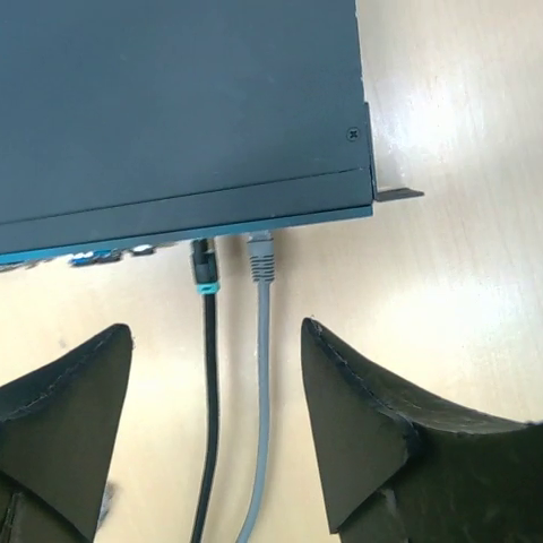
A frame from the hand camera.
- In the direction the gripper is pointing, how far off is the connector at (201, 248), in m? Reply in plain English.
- The connector at (201, 248) is 0.072m ahead.
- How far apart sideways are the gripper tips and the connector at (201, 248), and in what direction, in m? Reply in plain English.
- For the connector at (201, 248): 0.009m to the left.
